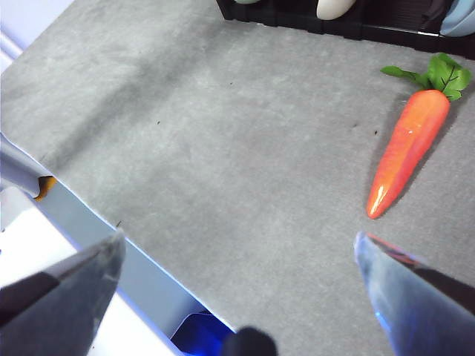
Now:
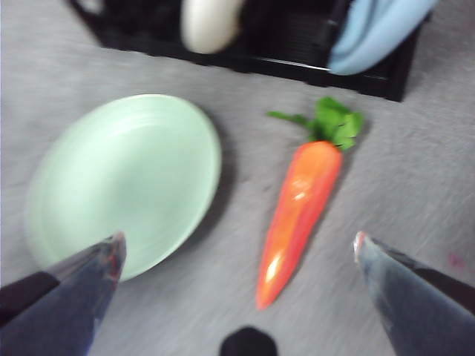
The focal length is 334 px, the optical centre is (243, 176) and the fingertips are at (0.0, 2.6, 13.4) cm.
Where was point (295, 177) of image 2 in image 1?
[408, 118]
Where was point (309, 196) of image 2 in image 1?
[419, 136]
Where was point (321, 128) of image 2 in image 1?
[433, 82]
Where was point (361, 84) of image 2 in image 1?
[467, 50]
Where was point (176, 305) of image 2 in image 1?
[293, 214]
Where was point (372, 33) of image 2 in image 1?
out of view
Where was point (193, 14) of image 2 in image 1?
out of view
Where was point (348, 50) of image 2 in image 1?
[459, 19]
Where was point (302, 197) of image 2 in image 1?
[413, 136]
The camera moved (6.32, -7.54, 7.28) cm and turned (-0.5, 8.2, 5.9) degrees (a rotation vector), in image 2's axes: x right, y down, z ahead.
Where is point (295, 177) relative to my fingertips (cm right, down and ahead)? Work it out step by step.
In image 1: (408, 118)
Lens distortion: small
Without the rotation = (408, 118) rotated by (0.5, -8.2, -5.9) degrees = (346, 105)
Shift in y = 105 - 177 = -72 px
Pixels from centre = 105 - 176 = -71 px
Depth = (focal length · move down - pixels from centre · move ahead) / shift = (334 · (-7.54) - (-71) · 7.28) / (-72) = (-2518.36 - (-516.88)) / (-72) = -2001.48 / (-72) = 27.8 cm
Right of the camera = (x - centre x) · depth / focal length = (295 - 243) · 27.8 / 334 = 4.3 cm
Down from the camera = (y - centre y) · depth / focal length = (177 - 176) · 27.8 / 334 = 0.1 cm
From the fingertips = (right, down, depth) - fingertips = (4.3, 0.1, 27.8) - (0.0, 2.6, 13.4) = (4.3, -2.5, 14.4) cm
Is that point where the fingertips would close? no
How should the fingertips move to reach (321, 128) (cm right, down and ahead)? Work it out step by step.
In image 1: (433, 82)
Lens distortion: small
Without the rotation = (433, 82) rotated by (0.5, -8.2, -5.9) degrees = (365, 69)
Shift in y = 69 - 128 = -59 px
Pixels from centre = 69 - 176 = -107 px
Depth = (focal length · move down - pixels from centre · move ahead) / shift = (334 · (-7.54) - (-107) · 7.28) / (-59) = (-2518.36 - (-778.96)) / (-59) = -1739.4 / (-59) = 29.5 cm
Right of the camera = (x - centre x) · depth / focal length = (321 - 243) · 29.5 / 334 = 6.9 cm
Down from the camera = (y - centre y) · depth / focal length = (128 - 176) · 29.5 / 334 = -4.2 cm
From the fingertips = (right, down, depth) - fingertips = (6.9, -4.2, 29.5) - (0.0, 2.6, 13.4) = (6.9, -6.8, 16.1) cm
Is that point where the fingertips would close? no
